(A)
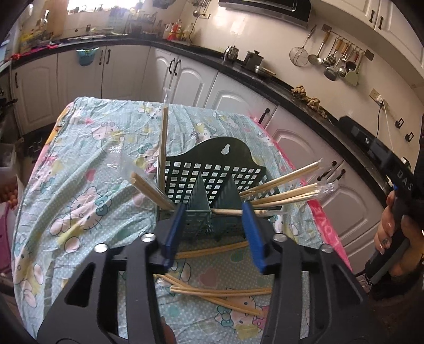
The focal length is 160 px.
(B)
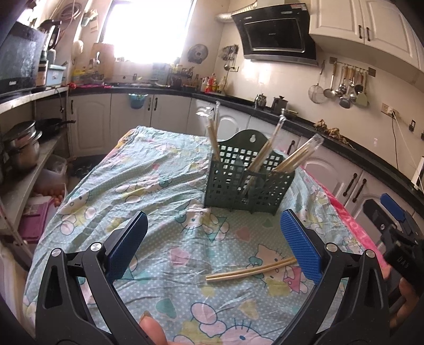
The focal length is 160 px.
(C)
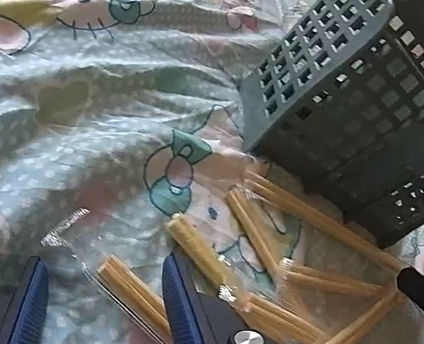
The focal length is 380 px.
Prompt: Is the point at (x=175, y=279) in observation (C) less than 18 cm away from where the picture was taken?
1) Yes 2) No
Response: 1

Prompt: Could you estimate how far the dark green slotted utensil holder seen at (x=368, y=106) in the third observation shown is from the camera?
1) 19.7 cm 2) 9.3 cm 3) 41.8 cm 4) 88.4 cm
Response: 1

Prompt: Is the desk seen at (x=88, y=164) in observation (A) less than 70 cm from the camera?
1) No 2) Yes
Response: 2

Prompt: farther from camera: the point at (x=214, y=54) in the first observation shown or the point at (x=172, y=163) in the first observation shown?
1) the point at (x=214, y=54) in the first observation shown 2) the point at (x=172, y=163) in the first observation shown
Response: 1

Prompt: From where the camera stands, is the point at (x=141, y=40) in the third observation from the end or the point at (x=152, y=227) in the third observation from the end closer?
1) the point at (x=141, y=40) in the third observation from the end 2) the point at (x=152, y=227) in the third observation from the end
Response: 2

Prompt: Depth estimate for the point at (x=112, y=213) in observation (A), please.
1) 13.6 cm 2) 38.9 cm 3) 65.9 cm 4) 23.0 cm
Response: 4

